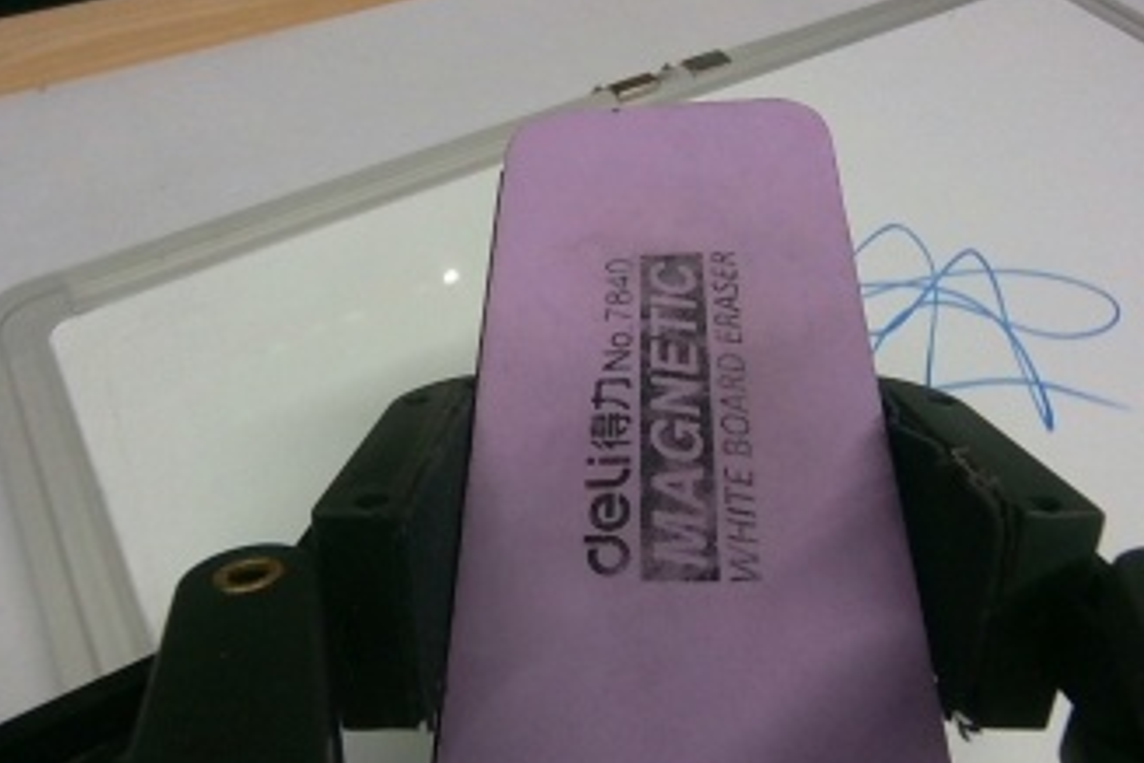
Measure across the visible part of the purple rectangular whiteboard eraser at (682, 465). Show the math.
Real size ≈ 4.6 cm
Edges: (470, 465), (890, 465)
Apparent size = 890 − 470 = 420 px
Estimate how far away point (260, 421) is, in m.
0.191
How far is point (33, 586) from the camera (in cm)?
17.1
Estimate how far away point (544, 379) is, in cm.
9.0
